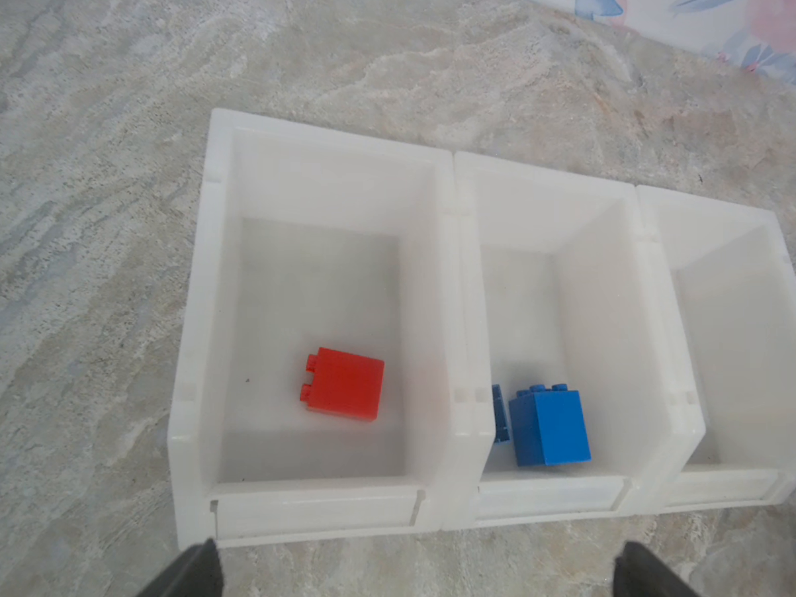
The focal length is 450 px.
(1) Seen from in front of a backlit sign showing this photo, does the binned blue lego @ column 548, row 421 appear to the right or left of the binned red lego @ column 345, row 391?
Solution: right
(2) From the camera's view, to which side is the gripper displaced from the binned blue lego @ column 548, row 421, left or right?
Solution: left
